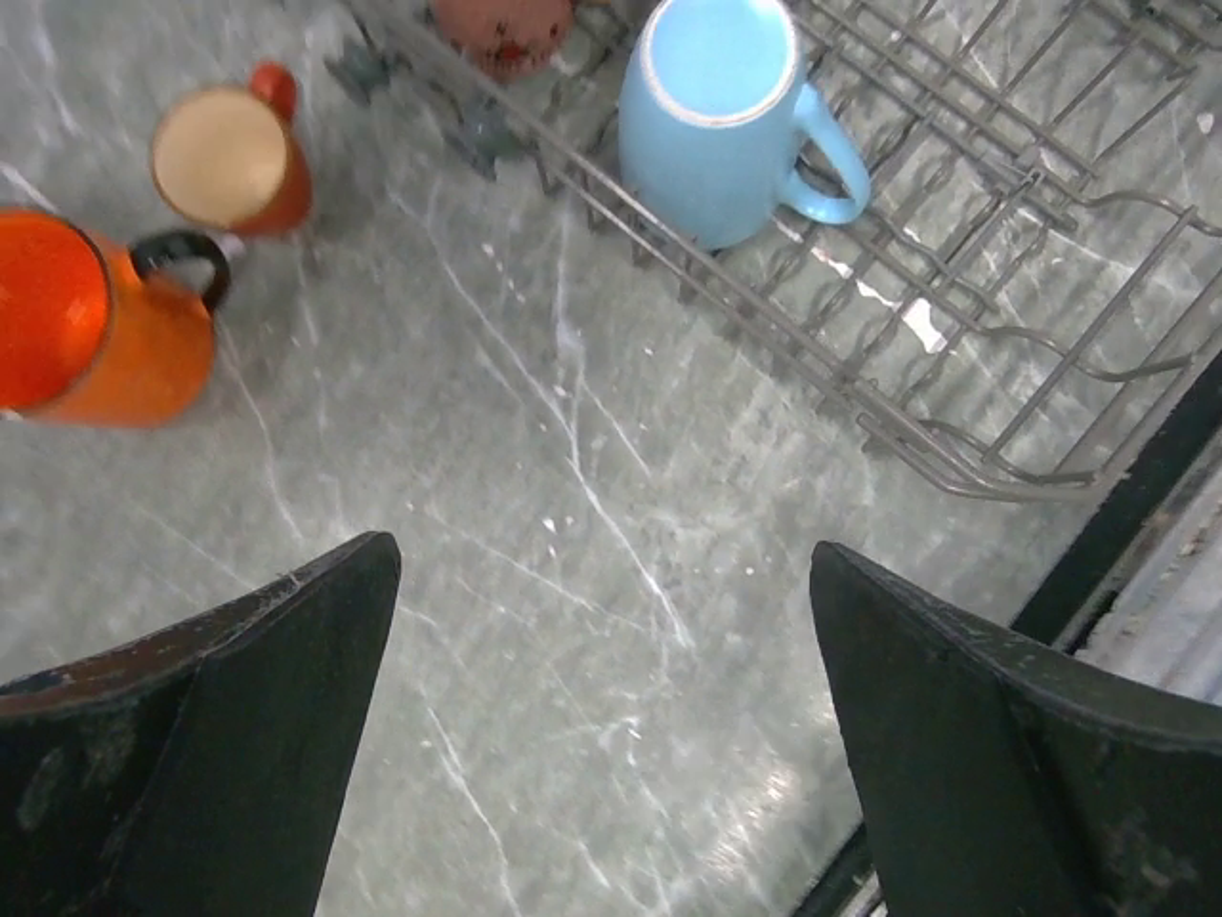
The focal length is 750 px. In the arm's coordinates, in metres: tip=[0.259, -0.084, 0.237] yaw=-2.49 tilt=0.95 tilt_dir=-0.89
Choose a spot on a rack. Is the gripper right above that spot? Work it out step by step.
Rack: at (1007, 344)
Spot straight below the gripper: (643, 535)
Gap right in the image ~ 0.184 m
Gap up in the image ~ 0.095 m
Image right, in the arm's axes = (cos(yaw), sin(yaw)) = (cos(-2.49), sin(-2.49)) = (-0.795, -0.606)
Image up, in the arm's axes = (-sin(yaw), cos(yaw)) = (0.606, -0.795)
Move = gap right * image right + gap up * image up = 0.184 * (-0.795, -0.606) + 0.095 * (0.606, -0.795) = (-0.089, -0.187) m
Goal = tip + move = (0.259, -0.084) + (-0.089, -0.187) = (0.170, -0.271) m
Length of the move = sqrt((-0.089)**2 + (-0.187)**2) = 0.207 m
Lined up (within 0.02 m)? 0.207 >= 0.02, so no
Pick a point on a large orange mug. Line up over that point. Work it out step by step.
Large orange mug: at (107, 344)
Spot straight below the gripper: (643, 535)
Gap right in the image ~ -0.215 m
Gap up in the image ~ 0.079 m
Image right, in the arm's axes = (cos(yaw), sin(yaw)) = (cos(-2.49), sin(-2.49)) = (-0.795, -0.606)
Image up, in the arm's axes = (-sin(yaw), cos(yaw)) = (0.606, -0.795)
Move = gap right * image right + gap up * image up = -0.215 * (-0.795, -0.606) + 0.079 * (0.606, -0.795) = (0.219, 0.067) m
Goal = tip + move = (0.259, -0.084) + (0.219, 0.067) = (0.478, -0.017) m
Length of the move = sqrt(0.219**2 + 0.067**2) = 0.229 m
Lined up already (within 0.02 m)? 0.229 >= 0.02, so no
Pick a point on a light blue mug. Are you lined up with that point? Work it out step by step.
Light blue mug: at (718, 109)
Spot straight below the gripper: (643, 535)
Gap right in the image ~ 0.031 m
Gap up in the image ~ 0.155 m
Image right, in the arm's axes = (cos(yaw), sin(yaw)) = (cos(-2.49), sin(-2.49)) = (-0.795, -0.606)
Image up, in the arm's axes = (-sin(yaw), cos(yaw)) = (0.606, -0.795)
Move = gap right * image right + gap up * image up = 0.031 * (-0.795, -0.606) + 0.155 * (0.606, -0.795) = (0.069, -0.142) m
Goal = tip + move = (0.259, -0.084) + (0.069, -0.142) = (0.328, -0.226) m
Length of the move = sqrt(0.069**2 + (-0.142)**2) = 0.158 m
Lined up (within 0.02 m)? 0.158 >= 0.02, so no
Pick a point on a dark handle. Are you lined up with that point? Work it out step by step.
Dark handle: at (172, 247)
Spot straight below the gripper: (643, 535)
Gap right in the image ~ -0.198 m
Gap up in the image ~ 0.125 m
Image right, in the arm's axes = (cos(yaw), sin(yaw)) = (cos(-2.49), sin(-2.49)) = (-0.795, -0.606)
Image up, in the arm's axes = (-sin(yaw), cos(yaw)) = (0.606, -0.795)
Move = gap right * image right + gap up * image up = -0.198 * (-0.795, -0.606) + 0.125 * (0.606, -0.795) = (0.233, 0.021) m
Goal = tip + move = (0.259, -0.084) + (0.233, 0.021) = (0.492, -0.063) m
Length of the move = sqrt(0.233**2 + 0.021**2) = 0.234 m
Lined up (within 0.02 m)? 0.234 >= 0.02, so no
